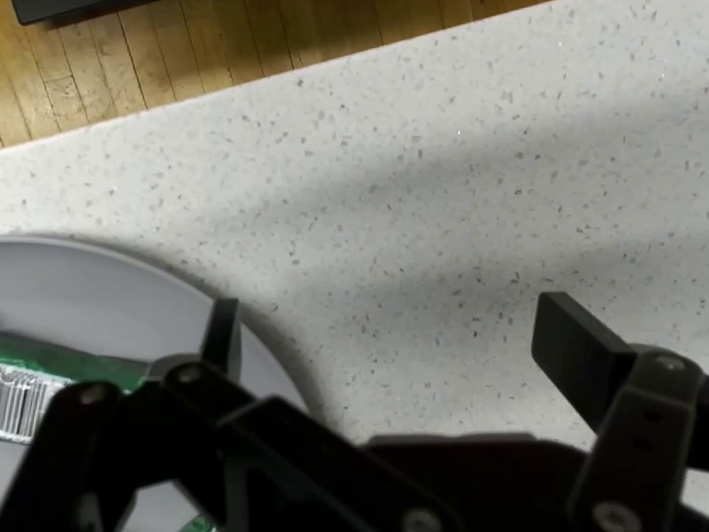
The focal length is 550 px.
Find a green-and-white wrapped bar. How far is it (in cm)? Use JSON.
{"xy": [6, 398], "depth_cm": 22.9}
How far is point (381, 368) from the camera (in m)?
0.26
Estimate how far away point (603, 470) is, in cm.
7.6
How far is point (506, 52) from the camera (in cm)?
22.3
